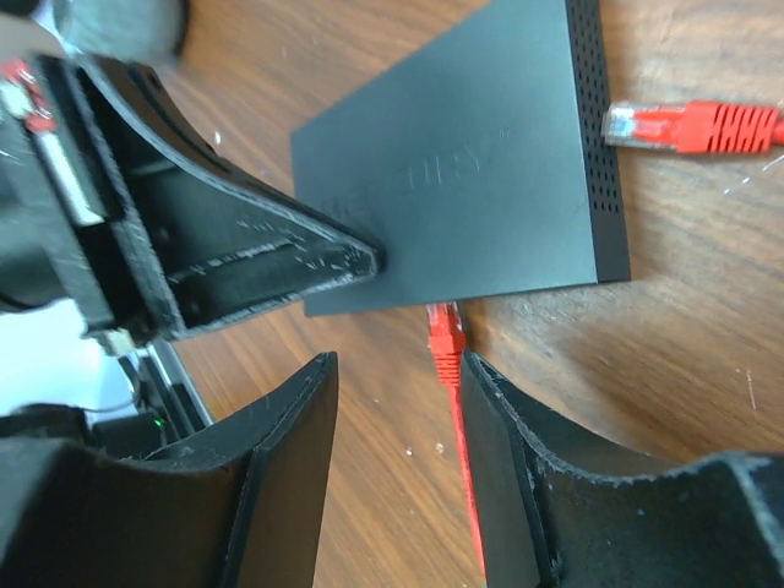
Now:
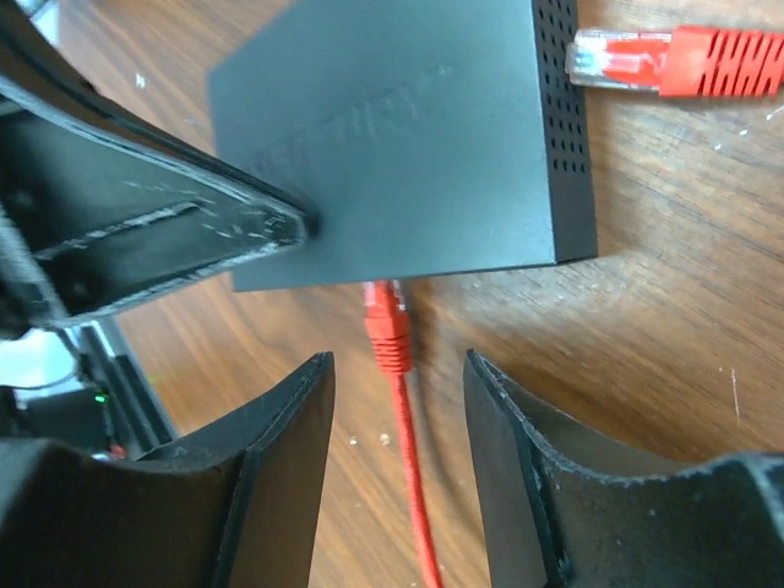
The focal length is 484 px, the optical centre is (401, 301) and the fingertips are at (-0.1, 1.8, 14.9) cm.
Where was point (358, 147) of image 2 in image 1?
[427, 193]
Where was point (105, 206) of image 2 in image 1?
[222, 241]
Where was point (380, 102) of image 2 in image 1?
[448, 156]
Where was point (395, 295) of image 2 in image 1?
[455, 316]
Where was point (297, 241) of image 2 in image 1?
[369, 273]
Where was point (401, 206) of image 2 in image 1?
[462, 240]
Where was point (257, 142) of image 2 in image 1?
[335, 190]
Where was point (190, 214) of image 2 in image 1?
[286, 249]
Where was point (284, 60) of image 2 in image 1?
[364, 125]
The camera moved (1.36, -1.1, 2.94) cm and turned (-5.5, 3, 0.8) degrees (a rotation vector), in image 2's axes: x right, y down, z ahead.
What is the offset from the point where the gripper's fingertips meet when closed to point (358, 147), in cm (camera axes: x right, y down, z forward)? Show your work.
Same point in image 1: (427, 193)
Lens distortion: small
Corrected for the turn = (427, 193) rotated by (5.5, -3, -0.8) degrees = (400, 143)
Disparity in x = 400 − 358 = 42 px
Pixels from centre = 400 − 401 = -1 px
Depth = (focal length × move right − pixels from centre × move ahead) / disparity = (484 × 1.36 − (-1) × 2.94) / 42 = (658.24 − (-2.94)) / 42 = 661.18 / 42 = 15.7 cm
Right of the camera = (x − centre x) × depth / focal length = (358 − 401) × 15.7 / 484 = -1.4 cm
Down from the camera = (y − centre y) × depth / focal length = (147 − 301) × 15.7 / 484 = -5.0 cm
From the fingertips = (right, down, depth) − fingertips = (-1.4, -5.0, 15.7) − (-0.1, 1.8, 14.9) = (-1.3, -6.8, 0.8) cm
Between the fingers? no
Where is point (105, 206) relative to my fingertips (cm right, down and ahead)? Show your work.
Same point in image 1: (222, 241)
Lens distortion: small
Corrected for the turn = (222, 241) rotated by (5.5, -3, -0.8) degrees = (188, 194)
Disparity in x = 188 − 105 = 83 px
Pixels from centre = 188 − 401 = -213 px
Depth = (focal length × move right − pixels from centre × move ahead) / disparity = (484 × 1.36 − (-213) × 2.94) / 83 = (658.24 − (-626.22)) / 83 = 1284.46 / 83 = 15.5 cm
Right of the camera = (x − centre x) × depth / focal length = (105 − 401) × 15.5 / 484 = -9.5 cm
Down from the camera = (y − centre y) × depth / focal length = (206 − 301) × 15.5 / 484 = -3.0 cm
From the fingertips = (right, down, depth) − fingertips = (-9.5, -3.0, 15.5) − (-0.1, 1.8, 14.9) = (-9.4, -4.8, 0.6) cm
Between the fingers? no
